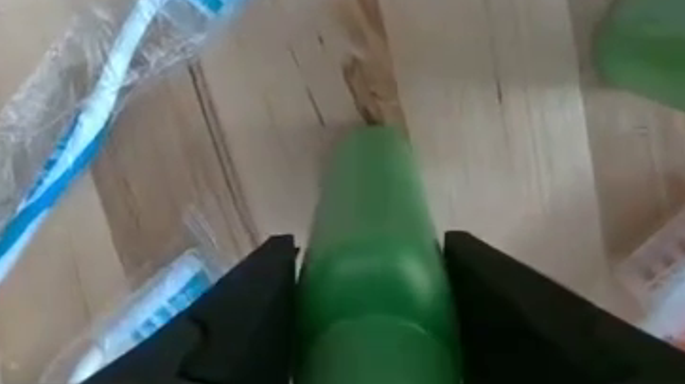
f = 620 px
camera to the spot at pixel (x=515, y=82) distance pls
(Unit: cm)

15.3 centimetres

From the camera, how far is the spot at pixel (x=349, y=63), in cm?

15.3 centimetres

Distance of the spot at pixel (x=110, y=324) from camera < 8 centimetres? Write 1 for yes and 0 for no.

0

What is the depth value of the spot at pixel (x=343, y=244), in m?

0.087 metres

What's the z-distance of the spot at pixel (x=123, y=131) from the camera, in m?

0.162 metres

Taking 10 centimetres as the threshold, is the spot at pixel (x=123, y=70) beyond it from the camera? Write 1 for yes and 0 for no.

1

